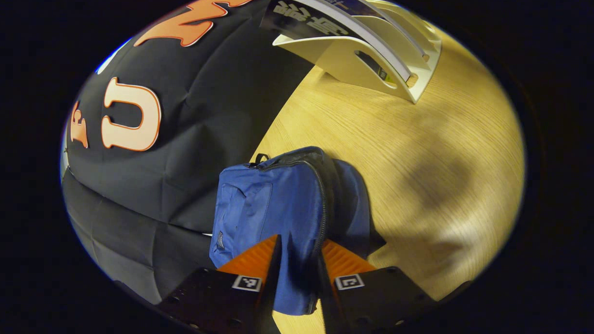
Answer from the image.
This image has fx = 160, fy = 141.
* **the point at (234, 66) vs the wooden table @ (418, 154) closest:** The wooden table @ (418, 154)
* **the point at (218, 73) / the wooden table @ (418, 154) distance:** 53.9 cm
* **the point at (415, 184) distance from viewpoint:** 16.1 cm
